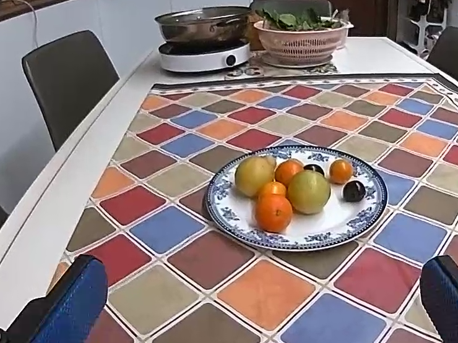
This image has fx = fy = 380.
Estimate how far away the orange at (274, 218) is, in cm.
41.0
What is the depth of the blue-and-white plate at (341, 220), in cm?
45.3
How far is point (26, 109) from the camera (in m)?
1.202
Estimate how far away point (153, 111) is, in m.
0.743
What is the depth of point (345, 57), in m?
1.068
